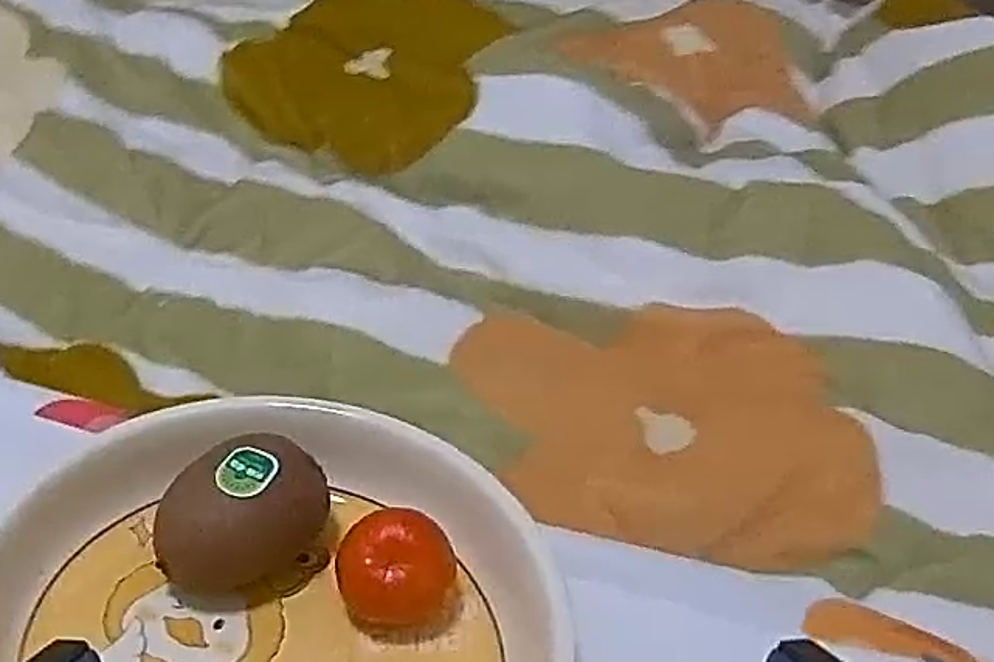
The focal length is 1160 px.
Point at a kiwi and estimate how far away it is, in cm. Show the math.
Location: (248, 510)
Endpoints: (156, 556), (323, 472)
Apparent size = √((323 − 156)² + (556 − 472)²) = 187 px
Real size ≈ 6.2 cm
Distance = focal length × real size / apparent size = 1160 × 6.2 / 187 = 38.5 cm
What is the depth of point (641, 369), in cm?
74.2
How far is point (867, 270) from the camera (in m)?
0.772
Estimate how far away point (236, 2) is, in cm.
109.8
